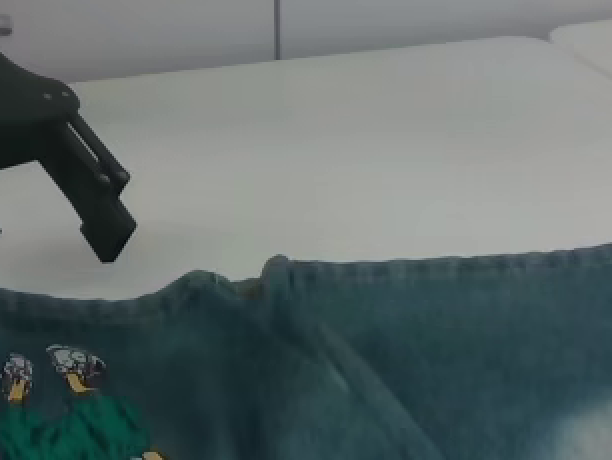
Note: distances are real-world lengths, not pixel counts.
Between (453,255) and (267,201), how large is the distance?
0.11 meters

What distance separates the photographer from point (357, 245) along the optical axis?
0.60 meters

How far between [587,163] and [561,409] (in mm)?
248

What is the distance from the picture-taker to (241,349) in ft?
1.66

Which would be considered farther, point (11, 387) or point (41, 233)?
point (41, 233)

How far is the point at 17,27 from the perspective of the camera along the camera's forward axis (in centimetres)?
81.2

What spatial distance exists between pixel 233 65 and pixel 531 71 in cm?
20.4

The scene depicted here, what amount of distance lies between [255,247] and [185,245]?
3.6cm

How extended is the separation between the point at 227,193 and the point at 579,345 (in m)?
0.23

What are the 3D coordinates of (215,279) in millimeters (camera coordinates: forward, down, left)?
(553, 22, 42)

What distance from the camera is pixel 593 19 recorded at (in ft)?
3.05

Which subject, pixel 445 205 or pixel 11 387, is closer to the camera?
pixel 11 387

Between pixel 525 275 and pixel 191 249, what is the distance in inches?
6.37

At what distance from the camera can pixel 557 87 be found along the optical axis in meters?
0.80

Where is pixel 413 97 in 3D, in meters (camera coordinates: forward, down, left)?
(0.794, -0.086, -0.068)

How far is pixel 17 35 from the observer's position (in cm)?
81.4

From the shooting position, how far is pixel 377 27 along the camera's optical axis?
88.7 cm

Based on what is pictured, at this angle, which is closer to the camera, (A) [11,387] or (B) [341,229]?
(A) [11,387]

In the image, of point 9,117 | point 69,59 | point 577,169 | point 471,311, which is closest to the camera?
point 9,117

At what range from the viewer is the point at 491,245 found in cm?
60.3

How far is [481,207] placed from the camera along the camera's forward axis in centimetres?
64.1

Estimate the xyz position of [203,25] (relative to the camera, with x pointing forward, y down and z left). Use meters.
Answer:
(0.847, -0.143, 0.072)

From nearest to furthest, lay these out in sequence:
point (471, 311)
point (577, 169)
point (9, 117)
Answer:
point (9, 117)
point (471, 311)
point (577, 169)
